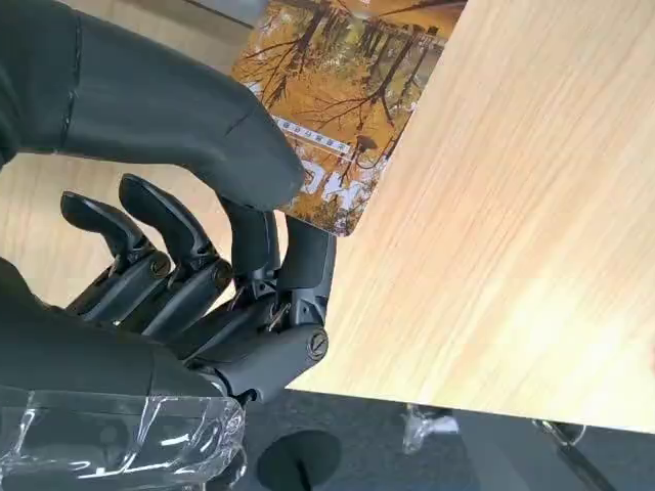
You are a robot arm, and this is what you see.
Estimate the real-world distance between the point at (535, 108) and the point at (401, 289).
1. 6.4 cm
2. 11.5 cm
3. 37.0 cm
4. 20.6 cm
2
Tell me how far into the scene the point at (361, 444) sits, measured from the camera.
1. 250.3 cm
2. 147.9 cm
2
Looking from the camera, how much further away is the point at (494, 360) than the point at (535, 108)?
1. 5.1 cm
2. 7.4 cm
2
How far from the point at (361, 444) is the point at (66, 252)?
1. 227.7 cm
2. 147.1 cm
2
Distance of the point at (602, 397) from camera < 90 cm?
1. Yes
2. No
1
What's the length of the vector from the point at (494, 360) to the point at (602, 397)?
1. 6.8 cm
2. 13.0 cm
2
